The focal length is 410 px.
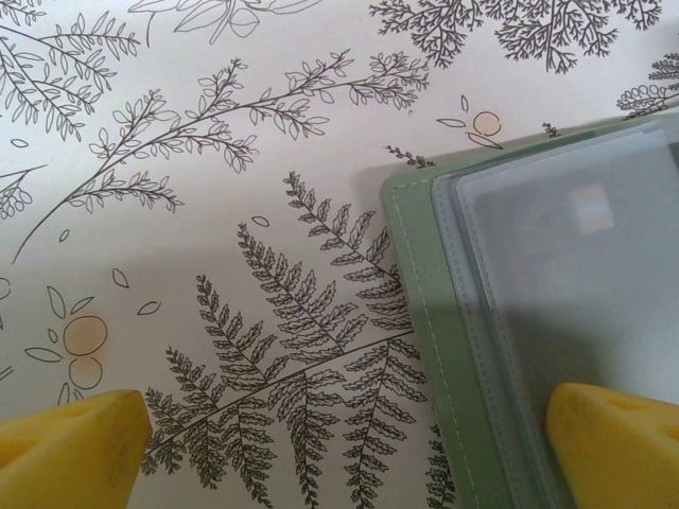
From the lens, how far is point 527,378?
96 millimetres

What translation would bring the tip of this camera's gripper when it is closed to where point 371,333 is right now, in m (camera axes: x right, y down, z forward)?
(0.006, -0.014, 0.014)

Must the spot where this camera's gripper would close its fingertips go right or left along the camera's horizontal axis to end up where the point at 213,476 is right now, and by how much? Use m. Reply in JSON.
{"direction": "left", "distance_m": 0.035}

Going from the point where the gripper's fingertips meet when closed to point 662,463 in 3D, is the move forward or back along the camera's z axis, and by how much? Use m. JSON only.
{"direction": "back", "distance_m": 0.031}

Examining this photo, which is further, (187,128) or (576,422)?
(187,128)

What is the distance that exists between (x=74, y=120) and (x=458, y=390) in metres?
0.134

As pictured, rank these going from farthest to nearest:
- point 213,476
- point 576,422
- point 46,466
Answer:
point 213,476 > point 576,422 > point 46,466

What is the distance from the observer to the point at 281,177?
0.381 ft

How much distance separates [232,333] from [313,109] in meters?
0.067

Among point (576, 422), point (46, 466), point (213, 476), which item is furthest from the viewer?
point (213, 476)

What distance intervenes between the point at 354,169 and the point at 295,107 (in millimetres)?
26

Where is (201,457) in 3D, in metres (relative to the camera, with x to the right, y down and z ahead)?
(-0.037, 0.052, 0.106)

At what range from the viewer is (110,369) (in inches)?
4.39

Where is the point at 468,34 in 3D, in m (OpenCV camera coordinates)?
(0.036, -0.064, 0.118)

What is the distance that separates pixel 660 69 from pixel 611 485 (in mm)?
107

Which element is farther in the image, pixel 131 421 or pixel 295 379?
pixel 295 379

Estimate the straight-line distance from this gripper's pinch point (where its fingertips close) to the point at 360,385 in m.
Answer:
0.013

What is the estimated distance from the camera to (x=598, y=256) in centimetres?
9.9

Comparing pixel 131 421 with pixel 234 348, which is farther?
pixel 234 348

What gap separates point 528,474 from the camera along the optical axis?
0.092 m

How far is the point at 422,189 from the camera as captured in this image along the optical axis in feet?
0.358

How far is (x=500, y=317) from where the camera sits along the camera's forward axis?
9.8 centimetres

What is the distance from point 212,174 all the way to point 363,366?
0.223ft

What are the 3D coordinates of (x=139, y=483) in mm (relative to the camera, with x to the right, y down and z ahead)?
(-53, 59, 106)

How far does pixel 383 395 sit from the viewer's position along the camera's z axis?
105mm

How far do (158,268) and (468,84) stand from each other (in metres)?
0.101

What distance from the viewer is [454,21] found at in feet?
0.392
